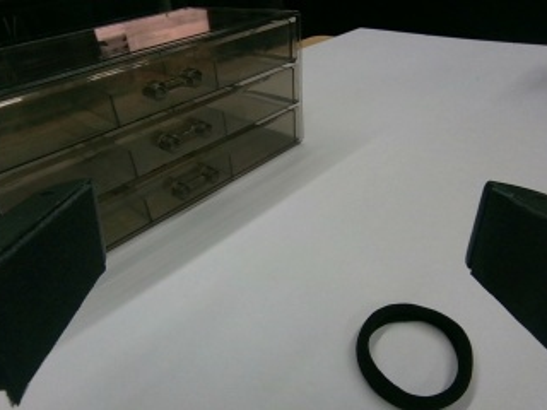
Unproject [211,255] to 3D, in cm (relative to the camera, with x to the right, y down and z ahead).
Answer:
(-3.7, 3.0, 21.8)

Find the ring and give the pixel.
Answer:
(412, 354)

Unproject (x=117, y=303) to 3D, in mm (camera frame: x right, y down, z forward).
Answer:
(-82, 52, 191)

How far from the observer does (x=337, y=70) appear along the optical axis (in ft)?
1.63

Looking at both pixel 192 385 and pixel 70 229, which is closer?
pixel 70 229

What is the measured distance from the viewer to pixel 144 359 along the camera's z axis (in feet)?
0.54

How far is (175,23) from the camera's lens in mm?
328

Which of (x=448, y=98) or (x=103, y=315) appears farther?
(x=448, y=98)

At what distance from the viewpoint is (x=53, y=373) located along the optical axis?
160 mm

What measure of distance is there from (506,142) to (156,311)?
298 millimetres

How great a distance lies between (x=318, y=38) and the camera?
2.415 ft

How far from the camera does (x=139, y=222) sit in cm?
23.3

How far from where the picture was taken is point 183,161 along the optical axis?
240 mm

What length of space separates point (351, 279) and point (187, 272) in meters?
0.09

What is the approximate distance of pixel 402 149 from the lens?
31.1 centimetres

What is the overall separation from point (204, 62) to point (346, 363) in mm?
184

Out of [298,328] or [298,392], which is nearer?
[298,392]

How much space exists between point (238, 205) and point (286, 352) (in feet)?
0.39
